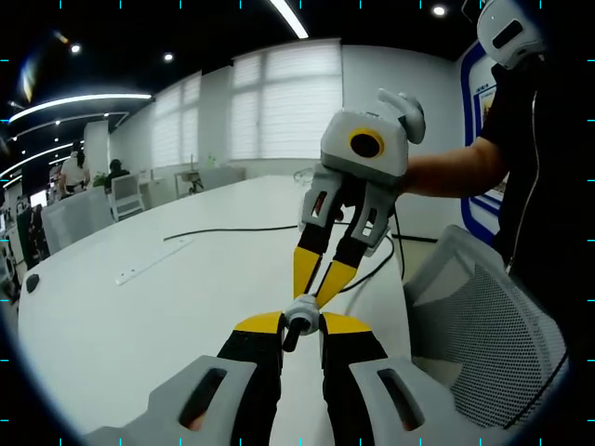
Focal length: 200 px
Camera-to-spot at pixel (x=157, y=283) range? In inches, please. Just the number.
13.3
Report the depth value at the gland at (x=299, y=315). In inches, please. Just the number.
4.3
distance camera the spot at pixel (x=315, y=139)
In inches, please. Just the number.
92.9
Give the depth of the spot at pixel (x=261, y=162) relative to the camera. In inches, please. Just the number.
105.1
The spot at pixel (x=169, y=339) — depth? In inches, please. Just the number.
8.5
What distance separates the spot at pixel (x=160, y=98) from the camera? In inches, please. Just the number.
112.8
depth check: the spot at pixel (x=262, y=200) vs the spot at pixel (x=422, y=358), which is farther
spot at pixel (x=262, y=200)
